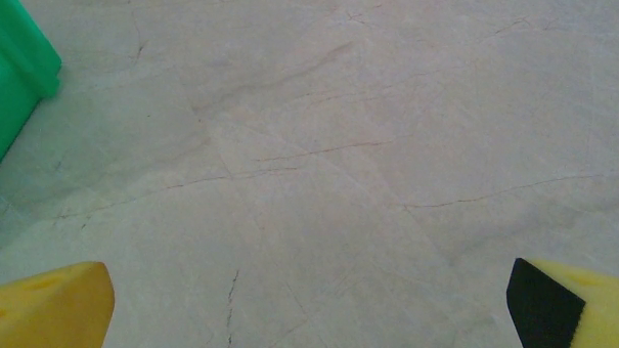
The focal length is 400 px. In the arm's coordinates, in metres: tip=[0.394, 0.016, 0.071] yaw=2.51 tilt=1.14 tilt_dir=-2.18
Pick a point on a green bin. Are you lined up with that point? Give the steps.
Green bin: at (20, 64)
Where the gripper would land if lowered straight down: (319, 340)
Gap right in the image ≈ -0.144 m
Gap up in the image ≈ 0.119 m
Image right, in the arm's axes = (cos(yaw), sin(yaw)) = (cos(2.51), sin(2.51)) = (-0.807, 0.590)
Image up, in the arm's axes = (-sin(yaw), cos(yaw)) = (-0.590, -0.807)
Move = gap right × image right + gap up × image up = -0.144 × (-0.807, 0.590) + 0.119 × (-0.590, -0.807) = (0.046, -0.181) m
Goal = tip + move = (0.394, 0.016) + (0.046, -0.181) = (0.440, -0.165) m
Distance to move = √(0.046² + (-0.181)²) = 0.187 m
Lined up (within 0.02 m)? 0.187 ≥ 0.02, so no
